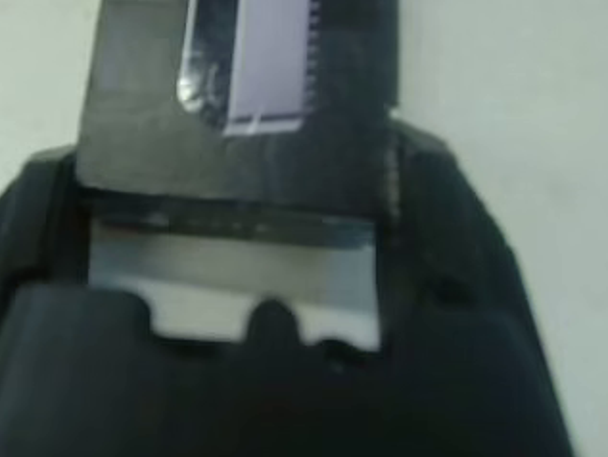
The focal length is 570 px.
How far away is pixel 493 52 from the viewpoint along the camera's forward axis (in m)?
0.159

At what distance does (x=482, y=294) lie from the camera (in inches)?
3.00

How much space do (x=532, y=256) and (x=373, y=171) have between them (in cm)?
6.0

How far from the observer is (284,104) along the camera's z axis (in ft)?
0.312

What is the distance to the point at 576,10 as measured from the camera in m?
0.174

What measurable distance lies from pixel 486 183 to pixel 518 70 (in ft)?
0.127

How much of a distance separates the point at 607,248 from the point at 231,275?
8.9cm

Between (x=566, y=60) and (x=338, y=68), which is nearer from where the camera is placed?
(x=338, y=68)

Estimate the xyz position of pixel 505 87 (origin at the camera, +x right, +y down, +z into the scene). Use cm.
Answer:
(5.2, -3.7, 15.5)

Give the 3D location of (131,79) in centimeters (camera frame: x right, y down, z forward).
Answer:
(-2.9, -2.5, 9.3)

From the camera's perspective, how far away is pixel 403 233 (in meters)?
0.088

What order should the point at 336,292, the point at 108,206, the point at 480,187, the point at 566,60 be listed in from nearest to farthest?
the point at 108,206
the point at 336,292
the point at 480,187
the point at 566,60

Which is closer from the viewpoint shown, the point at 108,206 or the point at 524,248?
the point at 108,206

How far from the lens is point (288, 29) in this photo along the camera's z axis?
98mm

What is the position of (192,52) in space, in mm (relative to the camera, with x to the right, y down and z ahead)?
(-19, -30, 95)

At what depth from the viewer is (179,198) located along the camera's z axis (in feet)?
0.292

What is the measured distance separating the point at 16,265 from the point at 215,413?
0.125 feet

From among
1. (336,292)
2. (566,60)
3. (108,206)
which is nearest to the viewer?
(108,206)

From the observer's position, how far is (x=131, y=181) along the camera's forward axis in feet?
0.289

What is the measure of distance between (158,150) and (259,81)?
0.069ft

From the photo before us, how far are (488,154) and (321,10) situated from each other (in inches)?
2.53

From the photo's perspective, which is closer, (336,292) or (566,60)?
(336,292)

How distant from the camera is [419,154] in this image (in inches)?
3.84
